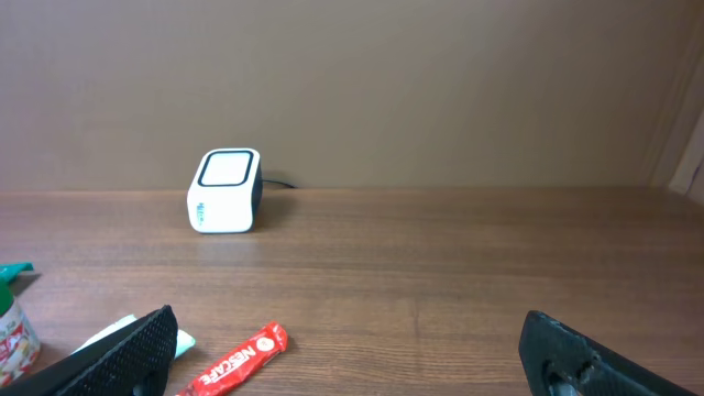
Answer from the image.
What's the camera's distance to the white scanner at (226, 189)?
A: 49 cm B: 9 cm C: 28 cm D: 16 cm
A
Which object has the greater depth, the surface at (163, 377) or the surface at (635, 56)?
A: the surface at (163, 377) B: the surface at (635, 56)
B
Along the viewing direction, how far away is the surface at (108, 370)?
A: 14 cm B: 7 cm C: 10 cm
B
How far is the surface at (67, 232) away from the white scanner at (226, 189)?
A: 25 cm B: 17 cm C: 12 cm
A
What's the distance from my viewpoint to the surface at (371, 106)?
A: 58 cm B: 29 cm
A
Compute the depth of the surface at (377, 22) in camera coordinates.
A: 97 cm B: 53 cm
B
What's the range from the camera to the surface at (67, 232)?
A: 26 cm B: 51 cm
B
